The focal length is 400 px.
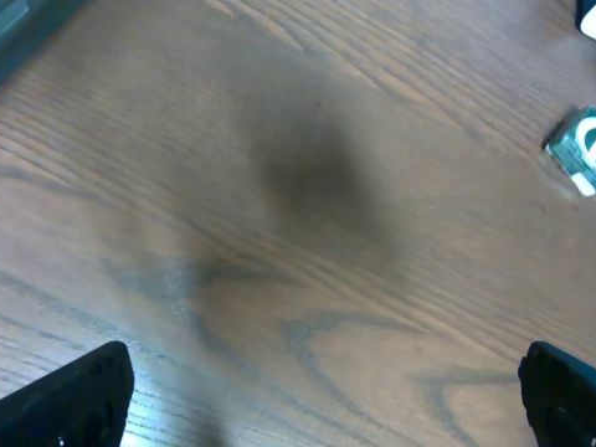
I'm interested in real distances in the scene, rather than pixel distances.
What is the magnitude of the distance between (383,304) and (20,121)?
275 millimetres

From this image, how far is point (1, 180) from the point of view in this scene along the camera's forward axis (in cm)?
26.0

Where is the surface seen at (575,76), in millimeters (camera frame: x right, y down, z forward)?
(290, -154, 400)

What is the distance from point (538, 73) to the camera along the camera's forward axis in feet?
1.276

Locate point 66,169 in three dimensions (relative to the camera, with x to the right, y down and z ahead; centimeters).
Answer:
(-14.9, -3.5, 27.0)

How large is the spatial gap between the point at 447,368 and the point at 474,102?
0.772 feet

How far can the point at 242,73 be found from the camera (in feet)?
1.032

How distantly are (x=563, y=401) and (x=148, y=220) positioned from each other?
0.827ft

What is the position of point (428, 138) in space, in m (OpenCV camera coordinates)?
(0.113, -0.073, 0.340)

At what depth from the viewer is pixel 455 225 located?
12.84 inches

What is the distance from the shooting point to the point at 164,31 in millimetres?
308

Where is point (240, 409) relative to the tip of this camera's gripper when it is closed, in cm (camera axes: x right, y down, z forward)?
(-4.2, 8.4, 16.4)

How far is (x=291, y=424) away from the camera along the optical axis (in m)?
0.263

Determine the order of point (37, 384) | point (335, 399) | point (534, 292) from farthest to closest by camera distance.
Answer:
1. point (534, 292)
2. point (335, 399)
3. point (37, 384)

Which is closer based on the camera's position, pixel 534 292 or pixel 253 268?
pixel 253 268

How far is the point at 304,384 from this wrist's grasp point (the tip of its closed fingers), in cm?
19.1

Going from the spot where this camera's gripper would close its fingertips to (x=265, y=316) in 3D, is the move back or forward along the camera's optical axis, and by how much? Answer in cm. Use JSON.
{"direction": "forward", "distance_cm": 18.1}

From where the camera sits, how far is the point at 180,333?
0.262 meters

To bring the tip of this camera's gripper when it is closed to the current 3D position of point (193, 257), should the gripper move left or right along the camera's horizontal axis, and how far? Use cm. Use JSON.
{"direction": "left", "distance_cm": 7.5}

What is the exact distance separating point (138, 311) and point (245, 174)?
116mm

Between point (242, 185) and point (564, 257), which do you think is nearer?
point (242, 185)

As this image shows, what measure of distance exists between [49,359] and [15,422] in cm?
20.7

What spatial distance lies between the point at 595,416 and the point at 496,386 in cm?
27.4

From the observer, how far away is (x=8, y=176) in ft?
0.857

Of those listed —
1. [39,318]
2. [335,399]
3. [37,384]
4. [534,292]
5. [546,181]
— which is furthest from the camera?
[546,181]

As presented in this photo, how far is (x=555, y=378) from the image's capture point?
0.077 meters
